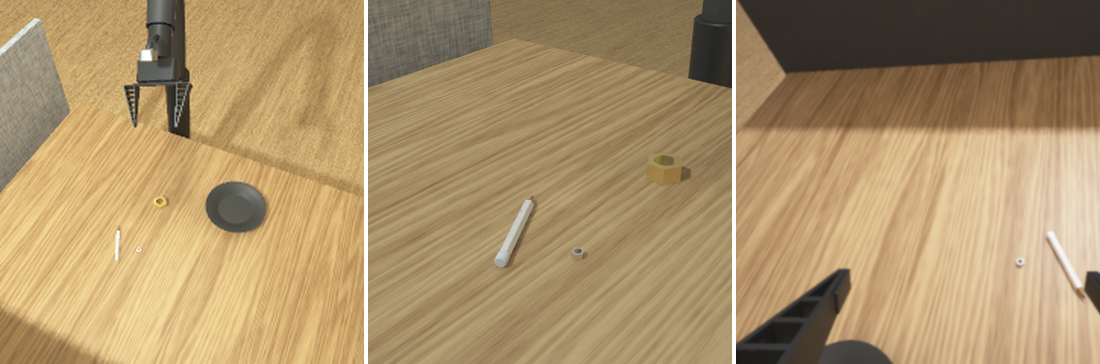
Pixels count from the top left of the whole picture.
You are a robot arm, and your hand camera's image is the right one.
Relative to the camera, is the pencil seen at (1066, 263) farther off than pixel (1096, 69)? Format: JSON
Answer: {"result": false}
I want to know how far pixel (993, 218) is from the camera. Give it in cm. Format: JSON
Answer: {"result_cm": 51.4}
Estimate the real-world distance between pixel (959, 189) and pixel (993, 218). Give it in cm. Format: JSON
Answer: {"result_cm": 8.5}
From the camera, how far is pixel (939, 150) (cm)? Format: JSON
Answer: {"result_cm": 64.5}
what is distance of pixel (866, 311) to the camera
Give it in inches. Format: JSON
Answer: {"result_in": 18.8}
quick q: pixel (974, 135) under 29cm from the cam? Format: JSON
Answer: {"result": false}
